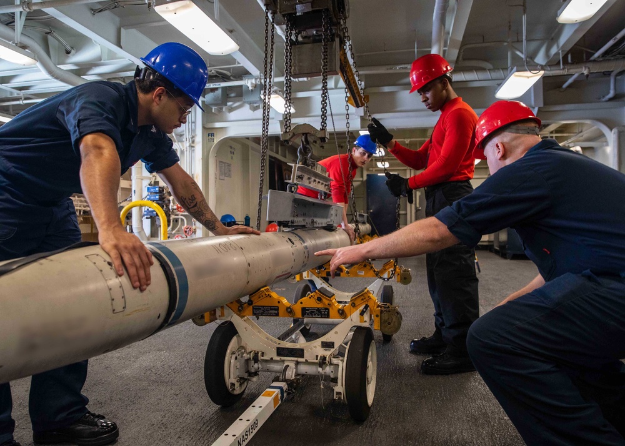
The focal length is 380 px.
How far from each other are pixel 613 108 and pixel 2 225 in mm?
7541

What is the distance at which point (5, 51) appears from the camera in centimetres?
367

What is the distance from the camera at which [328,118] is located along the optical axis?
629 centimetres

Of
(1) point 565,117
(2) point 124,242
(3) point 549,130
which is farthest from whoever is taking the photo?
(3) point 549,130

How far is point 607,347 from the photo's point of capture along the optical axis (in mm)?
1022

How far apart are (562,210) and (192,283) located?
1115mm

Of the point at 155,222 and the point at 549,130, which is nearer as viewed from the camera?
the point at 155,222

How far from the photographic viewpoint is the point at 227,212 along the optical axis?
8133 millimetres

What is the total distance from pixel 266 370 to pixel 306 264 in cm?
61

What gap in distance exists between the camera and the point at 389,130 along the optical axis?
7391 mm

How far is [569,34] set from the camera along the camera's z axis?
4.30 meters

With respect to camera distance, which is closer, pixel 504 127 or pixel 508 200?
pixel 508 200

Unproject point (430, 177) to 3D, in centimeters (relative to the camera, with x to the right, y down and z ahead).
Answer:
(72, -28, 232)

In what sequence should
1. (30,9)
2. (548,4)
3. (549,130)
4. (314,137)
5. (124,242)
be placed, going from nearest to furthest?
(124,242), (314,137), (30,9), (548,4), (549,130)

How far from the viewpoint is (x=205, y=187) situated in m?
6.57

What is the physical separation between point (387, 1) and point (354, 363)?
4087 mm

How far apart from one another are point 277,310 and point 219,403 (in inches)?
19.6

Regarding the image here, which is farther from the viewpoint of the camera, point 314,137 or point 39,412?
point 314,137

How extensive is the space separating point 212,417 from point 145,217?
4.94m

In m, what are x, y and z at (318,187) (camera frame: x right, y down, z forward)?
(0.03, -0.20, 2.19)

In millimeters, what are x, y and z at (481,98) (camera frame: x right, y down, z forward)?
(2663, -1964, 5984)

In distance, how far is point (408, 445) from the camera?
147 centimetres

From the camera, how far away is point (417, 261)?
8.19 meters
